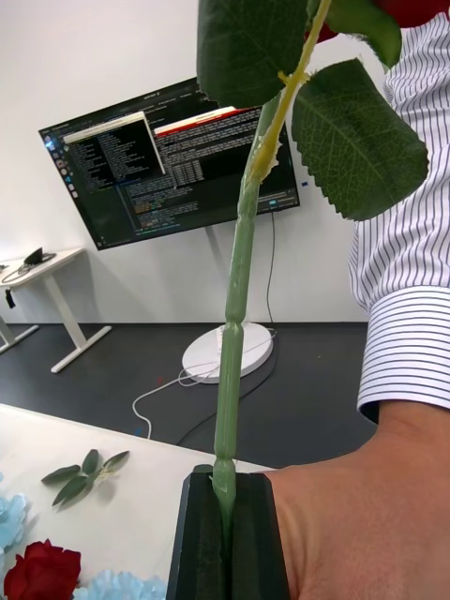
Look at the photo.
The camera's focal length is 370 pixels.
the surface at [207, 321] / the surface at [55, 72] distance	1.7 meters
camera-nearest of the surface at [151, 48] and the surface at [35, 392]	The surface at [151, 48]
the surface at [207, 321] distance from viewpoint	2.6 meters
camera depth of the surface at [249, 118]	1.6 meters
